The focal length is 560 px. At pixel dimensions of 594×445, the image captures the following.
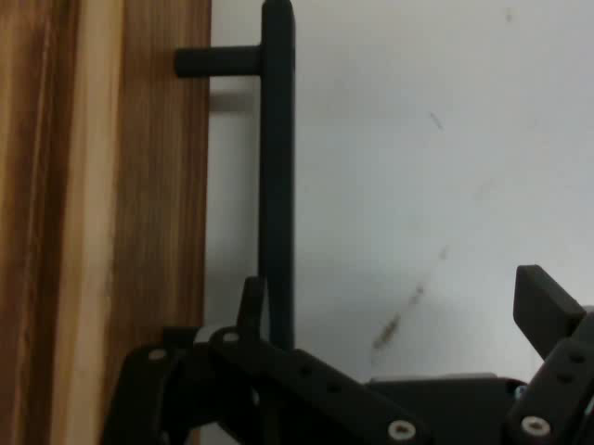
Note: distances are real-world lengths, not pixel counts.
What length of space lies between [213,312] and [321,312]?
0.05m

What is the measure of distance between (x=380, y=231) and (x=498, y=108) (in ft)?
0.28

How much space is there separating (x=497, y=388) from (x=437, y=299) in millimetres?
159

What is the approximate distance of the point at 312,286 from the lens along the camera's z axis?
0.28m

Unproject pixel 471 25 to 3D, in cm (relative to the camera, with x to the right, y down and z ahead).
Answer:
(8.9, -10.1, 29.1)

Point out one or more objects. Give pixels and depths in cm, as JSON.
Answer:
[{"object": "handle bar", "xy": [277, 185], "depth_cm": 22.3}]

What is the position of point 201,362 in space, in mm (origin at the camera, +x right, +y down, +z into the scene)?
(-23, 34, 135)

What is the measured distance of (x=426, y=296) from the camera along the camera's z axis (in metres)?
0.27

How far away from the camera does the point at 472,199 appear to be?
0.28 metres

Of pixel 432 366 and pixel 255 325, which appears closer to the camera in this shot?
pixel 255 325

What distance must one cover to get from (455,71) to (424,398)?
0.705 feet

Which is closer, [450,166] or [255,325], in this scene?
[255,325]

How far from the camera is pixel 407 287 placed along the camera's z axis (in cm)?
27.2

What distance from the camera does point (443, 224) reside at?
10.84 inches

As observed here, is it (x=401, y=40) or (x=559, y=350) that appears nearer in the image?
(x=559, y=350)

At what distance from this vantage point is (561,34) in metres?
0.28

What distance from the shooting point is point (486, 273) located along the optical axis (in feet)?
0.88

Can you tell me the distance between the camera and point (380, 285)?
10.80 inches
